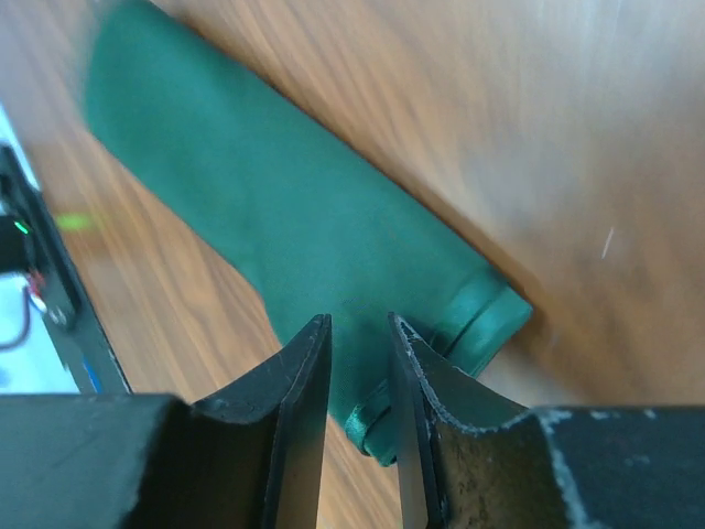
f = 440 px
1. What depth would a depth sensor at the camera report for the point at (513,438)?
0.038 m
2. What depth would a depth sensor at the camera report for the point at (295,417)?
0.077 m
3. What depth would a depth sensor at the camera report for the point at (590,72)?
0.117 m
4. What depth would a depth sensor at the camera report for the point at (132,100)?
0.218 m
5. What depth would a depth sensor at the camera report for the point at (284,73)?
0.186 m
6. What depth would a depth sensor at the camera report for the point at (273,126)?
0.178 m
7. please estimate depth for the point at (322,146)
0.170 m
